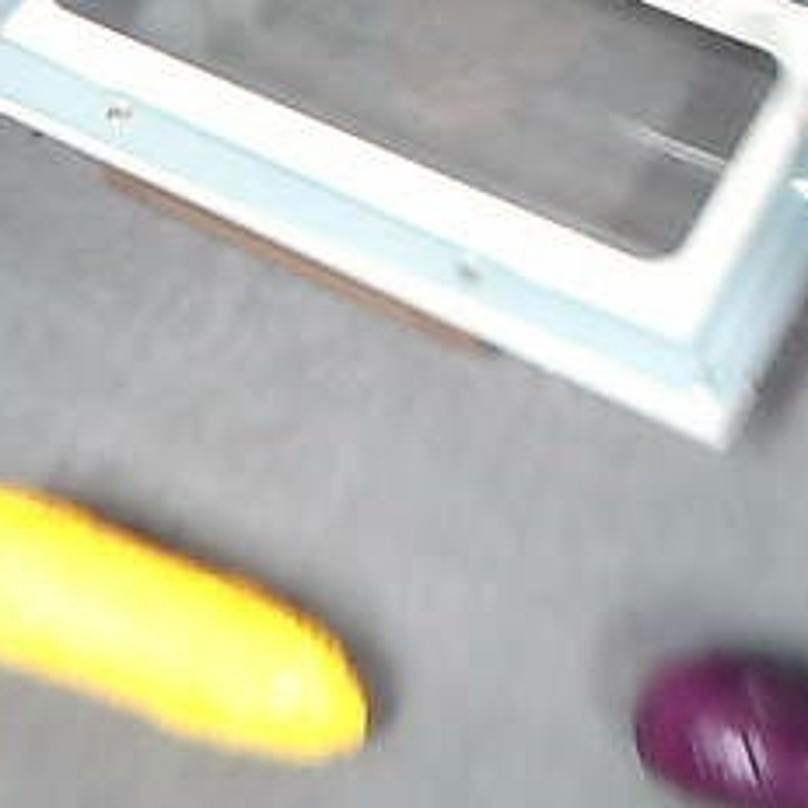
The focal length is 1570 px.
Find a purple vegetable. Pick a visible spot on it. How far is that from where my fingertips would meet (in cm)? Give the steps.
Where the fingertips would meet: at (439, 659), depth ~ 13.4 cm
Purple vegetable: at (736, 729), depth ~ 39.8 cm
Ahead = object depth - fingertip depth = 39.8 - 13.4 = 26.4 cm
Right of the fingertips ~ 7.5 cm
Down from the fingertips ~ 6.9 cm
Straight-line distance = sqrt(ahead**2 + right**2 + down**2) = sqrt(26.4**2 + 7.5**2 + 6.9**2) = 28.3 cm
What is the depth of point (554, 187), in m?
0.510
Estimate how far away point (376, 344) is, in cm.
49.1
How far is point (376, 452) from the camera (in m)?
0.475
